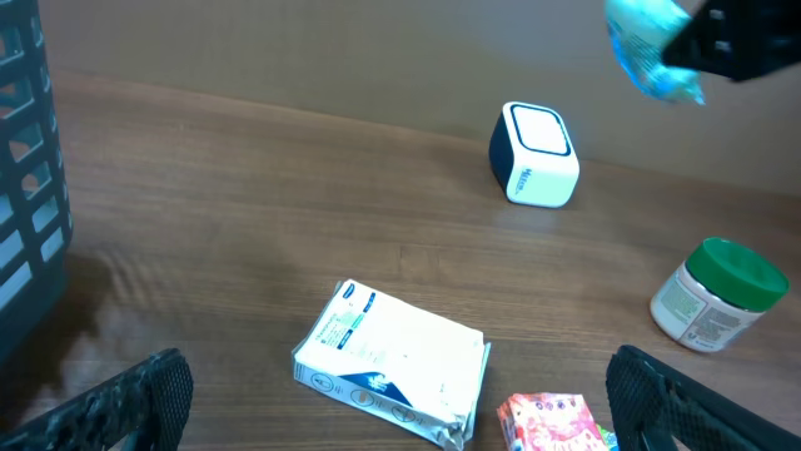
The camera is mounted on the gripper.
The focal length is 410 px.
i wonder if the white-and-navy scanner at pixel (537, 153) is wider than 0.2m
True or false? false
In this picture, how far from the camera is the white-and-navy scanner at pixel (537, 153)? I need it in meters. 0.483m
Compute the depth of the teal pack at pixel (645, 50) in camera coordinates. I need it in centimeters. 32.5cm
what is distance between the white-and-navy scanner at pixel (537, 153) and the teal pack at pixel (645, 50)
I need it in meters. 0.171m
